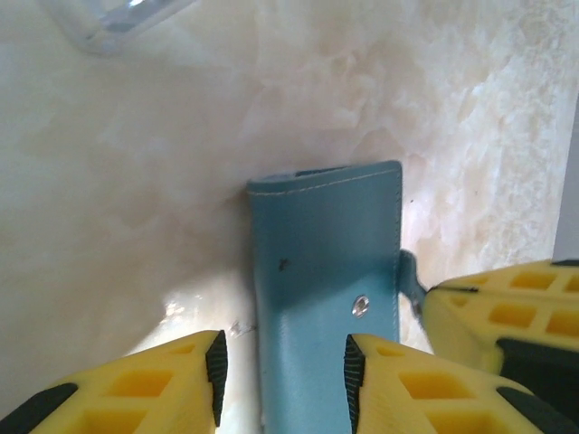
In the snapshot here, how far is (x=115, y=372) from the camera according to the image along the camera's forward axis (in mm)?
68

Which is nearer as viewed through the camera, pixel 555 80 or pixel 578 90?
pixel 555 80

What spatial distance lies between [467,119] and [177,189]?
0.19 m

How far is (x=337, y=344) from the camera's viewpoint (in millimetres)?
130

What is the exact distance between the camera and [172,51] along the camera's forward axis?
9.1 centimetres

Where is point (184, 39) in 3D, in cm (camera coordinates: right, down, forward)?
(-2.6, -4.7, 9.3)

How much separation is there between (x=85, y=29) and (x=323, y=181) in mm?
74

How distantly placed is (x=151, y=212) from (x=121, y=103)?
1.10 inches

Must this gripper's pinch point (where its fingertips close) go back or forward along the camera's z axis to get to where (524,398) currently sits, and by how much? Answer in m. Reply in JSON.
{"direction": "back", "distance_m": 0.034}

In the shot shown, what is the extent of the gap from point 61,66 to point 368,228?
0.344 feet

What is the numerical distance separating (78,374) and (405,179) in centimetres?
15.9

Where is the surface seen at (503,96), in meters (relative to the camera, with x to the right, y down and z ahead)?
(0.158, -0.089, 0.253)

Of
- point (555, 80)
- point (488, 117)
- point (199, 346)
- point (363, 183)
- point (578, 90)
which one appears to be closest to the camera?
point (199, 346)

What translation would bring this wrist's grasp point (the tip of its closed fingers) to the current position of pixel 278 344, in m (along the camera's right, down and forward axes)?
(-0.003, 0.005, 0.019)

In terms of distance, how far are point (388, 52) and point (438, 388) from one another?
0.444 feet

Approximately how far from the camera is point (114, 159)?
0.283 ft

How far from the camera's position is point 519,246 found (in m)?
0.34

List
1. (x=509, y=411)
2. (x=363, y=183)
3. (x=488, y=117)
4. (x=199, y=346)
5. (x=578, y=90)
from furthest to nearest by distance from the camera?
(x=578, y=90) > (x=488, y=117) > (x=363, y=183) > (x=199, y=346) > (x=509, y=411)

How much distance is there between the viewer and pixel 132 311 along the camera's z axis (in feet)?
0.31

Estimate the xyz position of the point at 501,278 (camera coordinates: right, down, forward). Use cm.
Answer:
(6.7, 1.8, 10.9)

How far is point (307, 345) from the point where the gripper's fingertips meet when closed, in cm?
2.8

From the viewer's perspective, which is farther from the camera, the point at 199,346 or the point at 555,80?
the point at 555,80

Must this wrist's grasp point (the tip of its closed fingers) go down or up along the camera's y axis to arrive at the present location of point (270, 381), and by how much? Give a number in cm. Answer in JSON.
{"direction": "down", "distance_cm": 1.9}

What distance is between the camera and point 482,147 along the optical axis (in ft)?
0.79

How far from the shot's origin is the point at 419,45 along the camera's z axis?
16.8cm

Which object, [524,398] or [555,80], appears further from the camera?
[555,80]

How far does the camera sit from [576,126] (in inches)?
16.75
